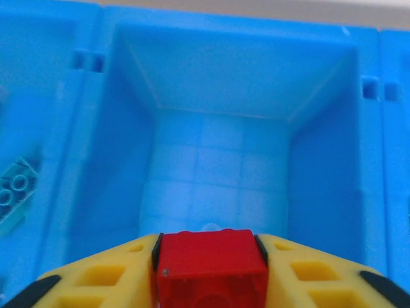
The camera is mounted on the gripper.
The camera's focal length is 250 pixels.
The red brick at 211,275 sits 0.02 metres from the gripper's fingertips.
